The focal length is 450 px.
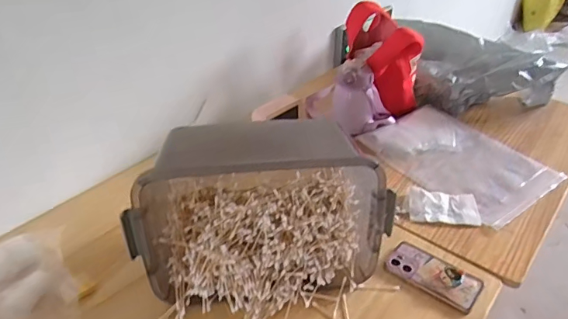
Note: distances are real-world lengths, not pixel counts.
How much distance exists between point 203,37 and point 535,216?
87.3 cm

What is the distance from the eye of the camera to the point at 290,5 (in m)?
1.285

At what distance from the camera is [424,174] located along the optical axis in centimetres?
101.5

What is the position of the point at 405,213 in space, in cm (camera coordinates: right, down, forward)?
(24.7, 10.8, 89.7)

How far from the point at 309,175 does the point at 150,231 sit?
290mm

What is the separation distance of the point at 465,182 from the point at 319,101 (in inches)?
17.59

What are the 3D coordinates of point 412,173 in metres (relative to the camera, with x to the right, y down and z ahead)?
(0.295, 0.032, 1.012)

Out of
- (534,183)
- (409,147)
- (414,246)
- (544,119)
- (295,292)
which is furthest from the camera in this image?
(544,119)

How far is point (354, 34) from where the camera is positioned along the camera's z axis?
1.198m

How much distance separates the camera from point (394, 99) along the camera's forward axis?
3.914ft

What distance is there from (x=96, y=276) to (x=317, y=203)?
0.381 metres

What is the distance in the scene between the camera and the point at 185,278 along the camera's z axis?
727 millimetres

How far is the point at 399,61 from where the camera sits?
1.158 m

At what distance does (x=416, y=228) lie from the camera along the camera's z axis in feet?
2.830

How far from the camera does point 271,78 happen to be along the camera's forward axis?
1325 mm

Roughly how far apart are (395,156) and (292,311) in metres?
0.510

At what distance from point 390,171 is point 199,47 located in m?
0.570

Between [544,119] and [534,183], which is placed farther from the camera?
[544,119]

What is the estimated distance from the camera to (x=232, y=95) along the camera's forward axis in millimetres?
1215

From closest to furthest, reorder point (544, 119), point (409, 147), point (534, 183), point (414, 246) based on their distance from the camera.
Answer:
1. point (414, 246)
2. point (534, 183)
3. point (409, 147)
4. point (544, 119)

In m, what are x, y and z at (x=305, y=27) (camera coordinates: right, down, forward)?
(0.066, -0.391, 1.350)

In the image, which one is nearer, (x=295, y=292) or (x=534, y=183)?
(x=295, y=292)

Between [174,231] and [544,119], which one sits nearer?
[174,231]
